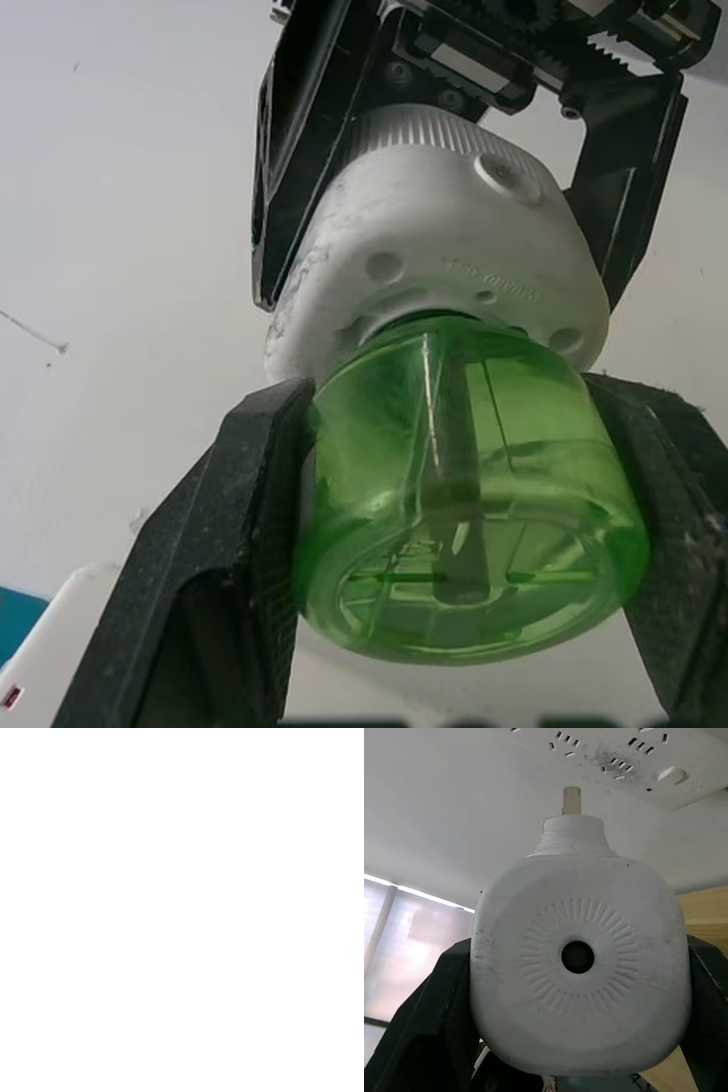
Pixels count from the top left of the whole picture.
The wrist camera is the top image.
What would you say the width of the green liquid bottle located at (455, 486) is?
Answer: About 3.7 cm.
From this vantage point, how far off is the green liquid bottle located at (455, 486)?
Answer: About 6.4 cm.
